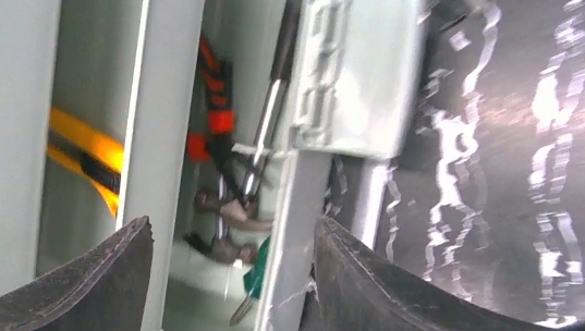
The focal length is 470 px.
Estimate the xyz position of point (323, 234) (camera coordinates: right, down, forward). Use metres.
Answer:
(0.008, 0.019, 0.134)

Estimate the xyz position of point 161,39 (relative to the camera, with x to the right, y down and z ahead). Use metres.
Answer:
(-0.063, -0.061, 0.223)

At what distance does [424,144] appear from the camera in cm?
33.7

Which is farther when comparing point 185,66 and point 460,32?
point 460,32

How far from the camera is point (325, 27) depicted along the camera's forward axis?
256 mm

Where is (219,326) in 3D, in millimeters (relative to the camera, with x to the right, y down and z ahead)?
(-63, 137, 396)

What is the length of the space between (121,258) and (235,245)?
291 mm

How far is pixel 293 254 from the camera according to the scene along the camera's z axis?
0.294m

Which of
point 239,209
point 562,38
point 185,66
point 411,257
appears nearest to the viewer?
point 185,66

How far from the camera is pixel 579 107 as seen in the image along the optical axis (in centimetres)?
30.2

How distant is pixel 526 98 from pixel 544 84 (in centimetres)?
1.2

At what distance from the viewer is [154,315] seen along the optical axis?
0.283 meters

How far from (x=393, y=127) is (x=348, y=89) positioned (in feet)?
0.107

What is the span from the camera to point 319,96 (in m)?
0.260

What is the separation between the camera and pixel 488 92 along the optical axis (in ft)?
1.054

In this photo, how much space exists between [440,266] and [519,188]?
0.071 m

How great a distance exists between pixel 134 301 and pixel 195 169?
0.280 metres

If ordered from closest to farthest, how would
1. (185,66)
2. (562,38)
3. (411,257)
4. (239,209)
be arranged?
(185,66), (562,38), (411,257), (239,209)

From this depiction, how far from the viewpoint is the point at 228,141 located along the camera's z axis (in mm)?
385

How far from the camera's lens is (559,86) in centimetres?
30.6

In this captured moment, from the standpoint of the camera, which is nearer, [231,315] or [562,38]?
[562,38]

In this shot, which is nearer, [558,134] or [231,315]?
[558,134]

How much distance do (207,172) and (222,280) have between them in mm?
93
